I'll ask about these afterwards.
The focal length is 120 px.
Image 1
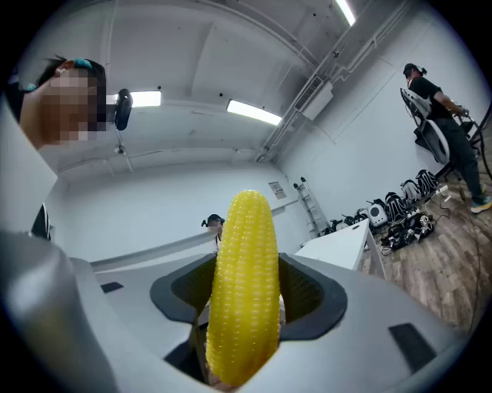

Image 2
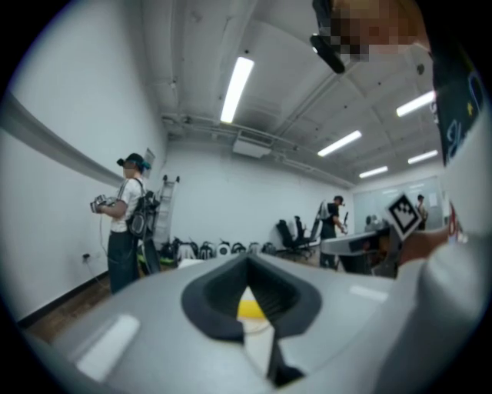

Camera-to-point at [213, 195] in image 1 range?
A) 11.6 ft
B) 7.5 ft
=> B
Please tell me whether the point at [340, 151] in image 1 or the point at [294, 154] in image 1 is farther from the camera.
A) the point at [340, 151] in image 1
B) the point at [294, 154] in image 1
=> B
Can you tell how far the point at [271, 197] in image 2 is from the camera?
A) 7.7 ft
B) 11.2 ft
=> B
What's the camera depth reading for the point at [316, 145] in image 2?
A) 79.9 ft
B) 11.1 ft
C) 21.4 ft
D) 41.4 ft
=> B
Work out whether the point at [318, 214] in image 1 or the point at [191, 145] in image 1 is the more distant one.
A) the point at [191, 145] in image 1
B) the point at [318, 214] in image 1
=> B
